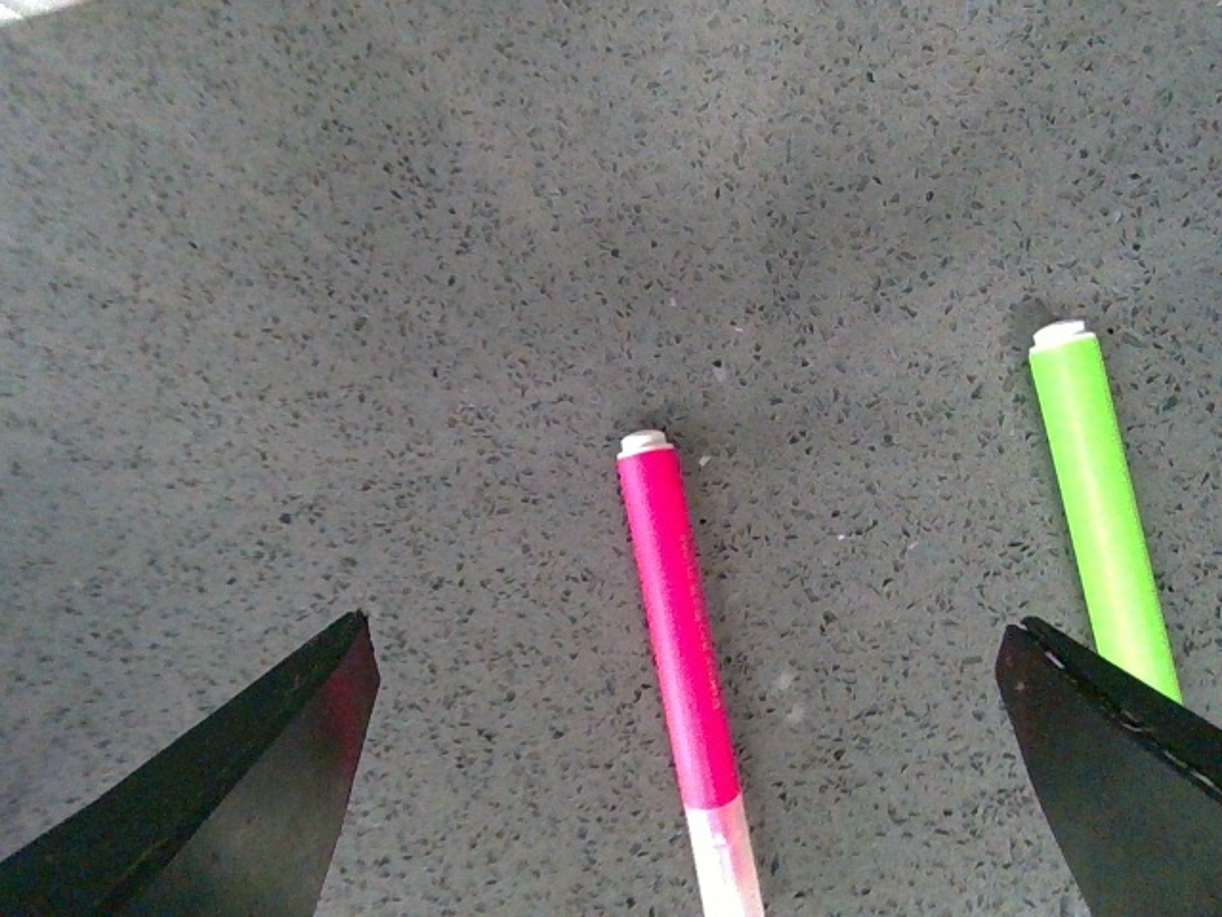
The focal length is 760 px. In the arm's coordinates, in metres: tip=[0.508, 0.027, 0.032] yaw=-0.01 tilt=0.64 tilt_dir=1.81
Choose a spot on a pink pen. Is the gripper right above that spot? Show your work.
Pink pen: at (652, 478)
Spot straight below the gripper: (707, 590)
Offset right in the picture ≈ -0.014 m
Offset up in the picture ≈ 0.028 m
Picture right, in the arm's axes = (cos(yaw), sin(yaw)) = (cos(-0.01), sin(-0.01)) = (1.000, -0.010)
Picture up, in the arm's axes = (-sin(yaw), cos(yaw)) = (0.010, 1.000)
Move = offset right * picture right + offset up * picture up = -0.014 * (1.000, -0.010) + 0.028 * (0.010, 1.000) = (-0.014, 0.028) m
Target = tip + move = (0.508, 0.027) + (-0.014, 0.028) = (0.494, 0.055) m
Distance to move = sqrt((-0.014)^2 + 0.028^2) = 0.031 m
Lined up (within 0.02 m)? 0.031 >= 0.02, so no
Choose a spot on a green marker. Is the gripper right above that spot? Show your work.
Green marker: at (1066, 358)
Spot straight below the gripper: (707, 590)
Offset right in the picture ≈ 0.084 m
Offset up in the picture ≈ 0.057 m
Picture right, in the arm's axes = (cos(yaw), sin(yaw)) = (cos(-0.01), sin(-0.01)) = (1.000, -0.010)
Picture up, in the arm's axes = (-sin(yaw), cos(yaw)) = (0.010, 1.000)
Move = offset right * picture right + offset up * picture up = 0.084 * (1.000, -0.010) + 0.057 * (0.010, 1.000) = (0.085, 0.056) m
Target = tip + move = (0.508, 0.027) + (0.085, 0.056) = (0.593, 0.083) m
Distance to move = sqrt(0.085^2 + 0.056^2) = 0.102 m
Lined up (within 0.02 m)? 0.102 >= 0.02, so no
